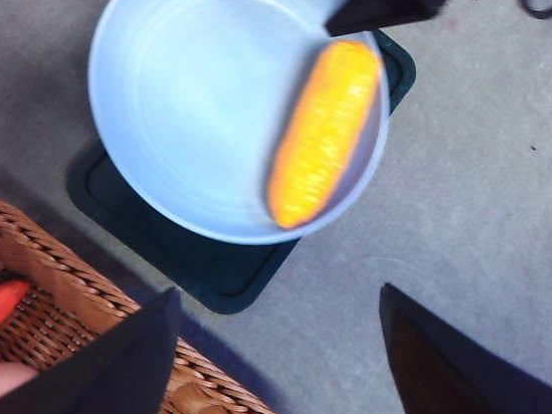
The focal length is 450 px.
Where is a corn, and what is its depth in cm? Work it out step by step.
Location: (317, 146)
Edge pixels: (290, 121), (354, 148)
Apparent size = sqrt((354 - 290)^2 + (148 - 121)^2) = 69 px
Physical size ≈ 5.2 cm
Distance from the camera = focal length * physical size / apparent size = 450 * 5.2 / 69 = 33.9 cm
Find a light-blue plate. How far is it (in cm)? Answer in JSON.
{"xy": [209, 40], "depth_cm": 34.0}
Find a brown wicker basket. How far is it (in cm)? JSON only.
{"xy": [72, 304], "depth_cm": 29.1}
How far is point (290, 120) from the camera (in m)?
0.350
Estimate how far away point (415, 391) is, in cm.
9.8
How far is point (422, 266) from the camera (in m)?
0.368
